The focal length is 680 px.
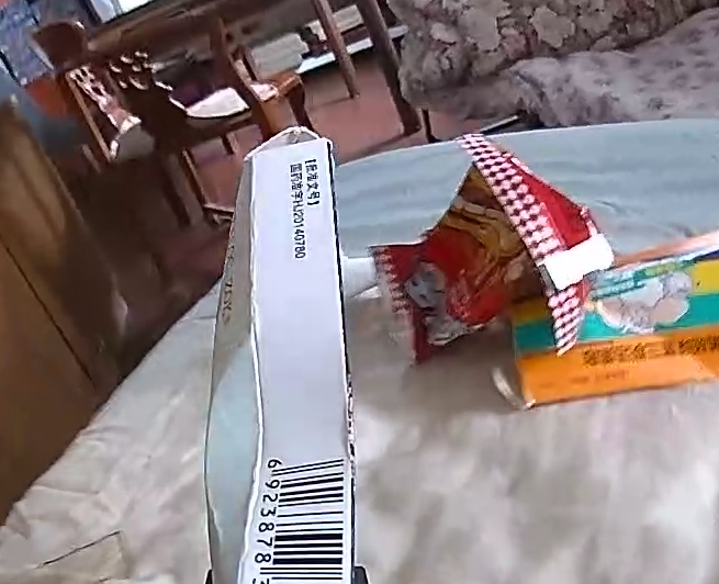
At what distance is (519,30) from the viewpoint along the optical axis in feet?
4.501

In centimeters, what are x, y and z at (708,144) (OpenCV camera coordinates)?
(22.5, -10.4, 39.2)

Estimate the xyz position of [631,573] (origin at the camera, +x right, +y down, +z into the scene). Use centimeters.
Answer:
(8.2, 7.8, 17.4)

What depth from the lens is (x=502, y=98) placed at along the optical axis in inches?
54.25

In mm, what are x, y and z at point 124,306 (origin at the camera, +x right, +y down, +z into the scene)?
(-659, 29, 1837)

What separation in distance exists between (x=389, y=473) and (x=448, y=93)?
1.441m

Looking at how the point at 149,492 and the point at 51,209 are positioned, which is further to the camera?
the point at 51,209

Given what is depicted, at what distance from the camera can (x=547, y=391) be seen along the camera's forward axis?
247 mm

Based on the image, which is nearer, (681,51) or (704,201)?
(704,201)

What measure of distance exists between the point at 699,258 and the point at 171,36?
1.335 meters

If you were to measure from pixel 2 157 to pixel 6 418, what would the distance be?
0.695 meters

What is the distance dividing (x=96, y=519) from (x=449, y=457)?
0.160 meters

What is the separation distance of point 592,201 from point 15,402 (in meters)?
0.894

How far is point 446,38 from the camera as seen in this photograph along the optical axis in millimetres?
1449

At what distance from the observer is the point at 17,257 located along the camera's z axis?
3.859 feet

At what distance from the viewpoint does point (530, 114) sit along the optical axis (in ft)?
4.237

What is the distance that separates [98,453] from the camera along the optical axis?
0.324 m

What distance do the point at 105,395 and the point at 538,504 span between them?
1.307 meters

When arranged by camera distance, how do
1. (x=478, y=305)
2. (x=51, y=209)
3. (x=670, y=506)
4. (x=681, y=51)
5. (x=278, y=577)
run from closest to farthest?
(x=278, y=577) < (x=670, y=506) < (x=478, y=305) < (x=681, y=51) < (x=51, y=209)

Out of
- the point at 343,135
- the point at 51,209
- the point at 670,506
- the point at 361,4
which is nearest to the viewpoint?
the point at 670,506

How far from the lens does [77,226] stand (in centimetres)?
165.9

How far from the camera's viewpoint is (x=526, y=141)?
1.570ft

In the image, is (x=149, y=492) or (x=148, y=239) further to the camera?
(x=148, y=239)
